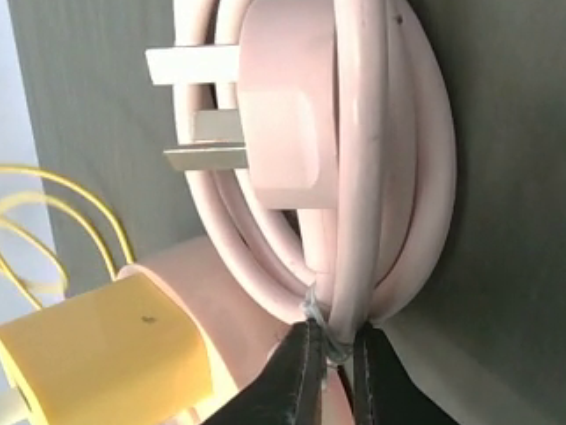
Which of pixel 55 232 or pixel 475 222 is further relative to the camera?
pixel 55 232

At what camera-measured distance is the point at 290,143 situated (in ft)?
0.40

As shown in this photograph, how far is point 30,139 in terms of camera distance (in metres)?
0.39

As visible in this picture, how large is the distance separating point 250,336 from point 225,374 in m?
0.01

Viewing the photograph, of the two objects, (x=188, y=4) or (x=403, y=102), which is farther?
(x=188, y=4)

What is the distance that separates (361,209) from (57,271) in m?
0.36

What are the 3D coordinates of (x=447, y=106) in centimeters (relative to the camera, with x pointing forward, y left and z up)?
(12.2, -2.9, 1.9)

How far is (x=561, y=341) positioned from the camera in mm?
115

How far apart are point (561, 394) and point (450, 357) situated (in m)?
0.03

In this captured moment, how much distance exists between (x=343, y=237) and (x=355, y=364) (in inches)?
0.94

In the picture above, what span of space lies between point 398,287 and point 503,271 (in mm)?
21

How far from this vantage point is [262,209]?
0.556 feet

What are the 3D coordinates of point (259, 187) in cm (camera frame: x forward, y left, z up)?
(13.3, 0.4, 0.5)

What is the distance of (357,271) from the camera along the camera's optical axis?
120 mm

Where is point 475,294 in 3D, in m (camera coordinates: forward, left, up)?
(0.130, -0.037, -0.016)

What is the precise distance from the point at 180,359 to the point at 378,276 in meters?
0.06

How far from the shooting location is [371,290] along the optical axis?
4.92 inches

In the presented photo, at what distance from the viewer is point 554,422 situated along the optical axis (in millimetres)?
123

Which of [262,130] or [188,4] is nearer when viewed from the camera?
[262,130]

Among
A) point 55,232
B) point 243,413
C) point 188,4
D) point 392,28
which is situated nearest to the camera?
point 243,413

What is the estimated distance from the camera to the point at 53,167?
36.6cm

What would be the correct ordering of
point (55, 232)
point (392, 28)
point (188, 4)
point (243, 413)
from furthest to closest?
point (55, 232)
point (188, 4)
point (392, 28)
point (243, 413)

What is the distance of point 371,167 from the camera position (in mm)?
108
